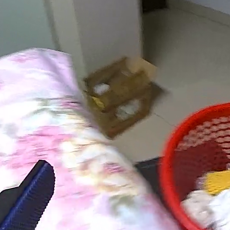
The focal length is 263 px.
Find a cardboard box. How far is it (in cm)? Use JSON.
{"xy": [121, 89], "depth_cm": 109.1}
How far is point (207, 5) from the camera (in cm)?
215.3
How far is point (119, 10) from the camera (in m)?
1.072
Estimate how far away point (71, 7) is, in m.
0.943
